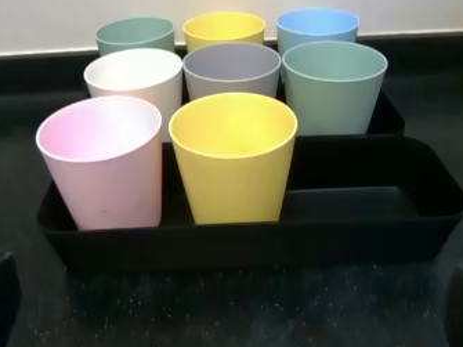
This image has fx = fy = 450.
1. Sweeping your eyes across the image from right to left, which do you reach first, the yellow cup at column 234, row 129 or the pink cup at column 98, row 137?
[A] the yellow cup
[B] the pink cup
A
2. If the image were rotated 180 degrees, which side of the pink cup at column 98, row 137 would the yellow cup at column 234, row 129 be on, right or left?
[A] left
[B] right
A
